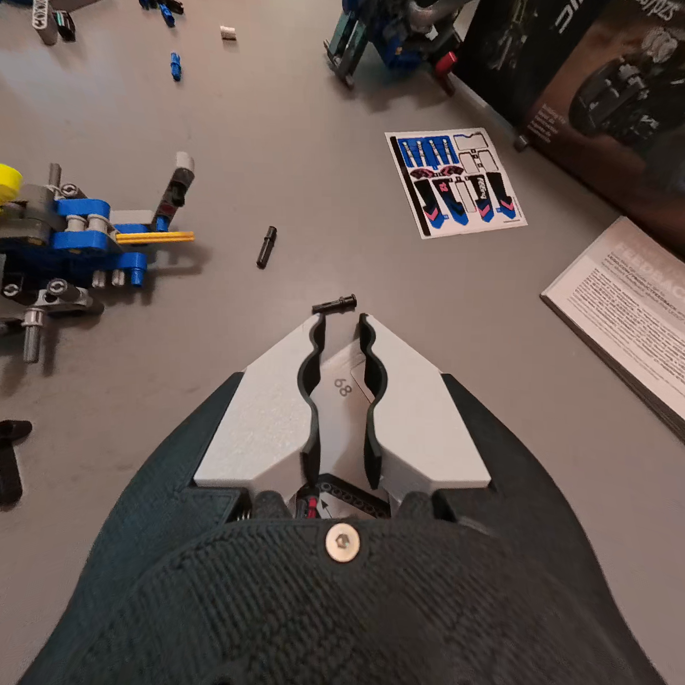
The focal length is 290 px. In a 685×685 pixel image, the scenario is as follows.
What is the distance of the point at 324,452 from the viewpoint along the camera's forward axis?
13.7 centimetres

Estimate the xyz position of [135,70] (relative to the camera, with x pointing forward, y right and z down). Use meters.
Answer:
(0.183, -0.132, -0.174)

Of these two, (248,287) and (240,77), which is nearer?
(248,287)

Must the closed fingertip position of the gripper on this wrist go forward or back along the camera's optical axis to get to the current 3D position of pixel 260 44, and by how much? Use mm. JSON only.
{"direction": "forward", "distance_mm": 52}

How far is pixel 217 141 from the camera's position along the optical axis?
178mm

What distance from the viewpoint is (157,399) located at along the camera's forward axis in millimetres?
135

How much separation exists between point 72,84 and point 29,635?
0.277 meters

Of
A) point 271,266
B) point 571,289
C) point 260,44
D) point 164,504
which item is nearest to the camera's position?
point 164,504

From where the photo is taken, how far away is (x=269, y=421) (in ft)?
0.252

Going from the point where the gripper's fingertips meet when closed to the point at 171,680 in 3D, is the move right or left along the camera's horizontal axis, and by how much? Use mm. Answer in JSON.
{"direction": "left", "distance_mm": 22}

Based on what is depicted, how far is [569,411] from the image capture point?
6.37 inches

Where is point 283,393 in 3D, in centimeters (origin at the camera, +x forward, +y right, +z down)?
(8.6, -1.8, 1.5)

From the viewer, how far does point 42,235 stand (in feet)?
0.360

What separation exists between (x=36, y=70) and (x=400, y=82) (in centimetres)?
23.3

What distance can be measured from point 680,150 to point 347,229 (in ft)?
0.652

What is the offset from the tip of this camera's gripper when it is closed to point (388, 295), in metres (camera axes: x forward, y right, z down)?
(0.014, 0.027, -0.013)

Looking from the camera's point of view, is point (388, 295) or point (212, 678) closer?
point (212, 678)

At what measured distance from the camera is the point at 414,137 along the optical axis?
20.2 centimetres

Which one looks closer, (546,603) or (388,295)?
(546,603)

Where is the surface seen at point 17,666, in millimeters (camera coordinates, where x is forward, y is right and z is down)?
(104, -118, 117)

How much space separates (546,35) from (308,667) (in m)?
0.291

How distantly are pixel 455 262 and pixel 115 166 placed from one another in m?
0.207

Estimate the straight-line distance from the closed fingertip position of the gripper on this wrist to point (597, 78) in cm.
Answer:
20.6

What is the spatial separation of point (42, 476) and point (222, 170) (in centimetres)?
17.6

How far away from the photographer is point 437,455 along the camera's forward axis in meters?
0.068

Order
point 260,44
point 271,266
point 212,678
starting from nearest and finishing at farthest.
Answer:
point 212,678 < point 271,266 < point 260,44

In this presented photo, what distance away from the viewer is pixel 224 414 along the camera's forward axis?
7.9 centimetres
